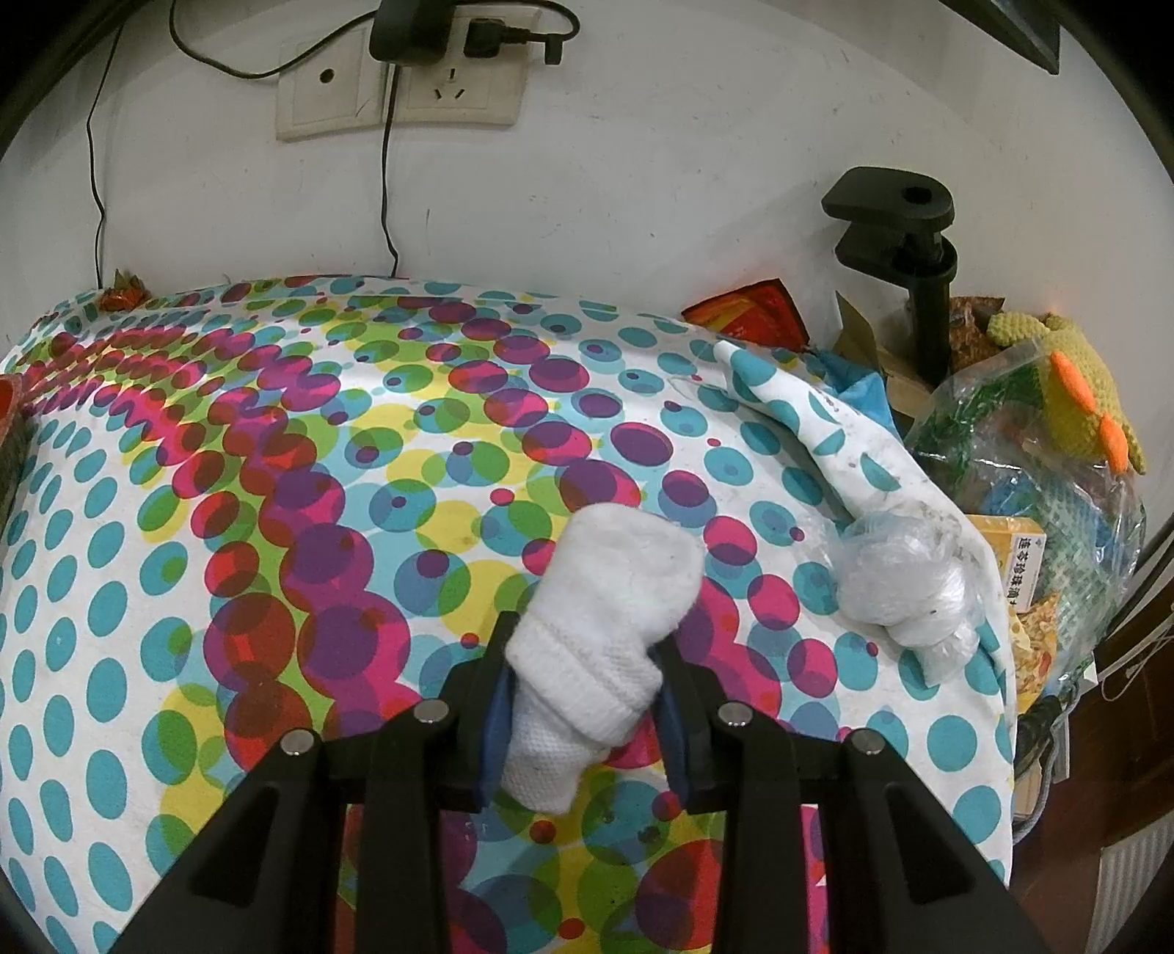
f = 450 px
### What's the grasp width for the white sock near (616, 580)? In millimetres, please. Return JSON.
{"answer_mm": 33}

### Please report the distance between the lens and the black clamp near (903, 243). In millimetres, please. Return JSON.
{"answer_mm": 178}

### Compute the depth of the plastic wad near (903, 587) in camera coordinates. In millimetres, please. Return JSON.
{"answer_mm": 127}

### Now determine: the dotted tablecloth near (293, 478) or the white sock near (616, 580), which is farther from the camera? Return JSON.
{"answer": "dotted tablecloth"}

